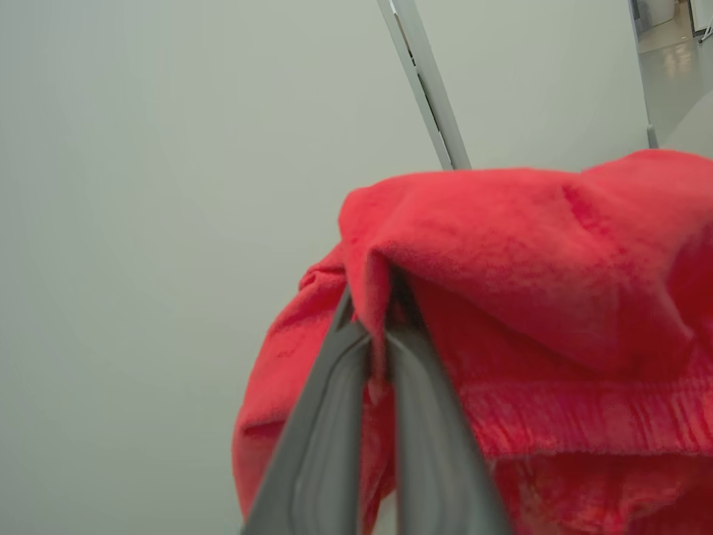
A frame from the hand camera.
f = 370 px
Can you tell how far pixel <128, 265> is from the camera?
About 45.4 centimeters.
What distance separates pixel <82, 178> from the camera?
About 41.7 centimeters.
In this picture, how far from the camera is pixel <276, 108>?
About 54.0 centimeters.
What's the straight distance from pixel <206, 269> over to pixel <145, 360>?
About 13.8 centimeters.
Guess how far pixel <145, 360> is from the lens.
About 47.6 centimeters.
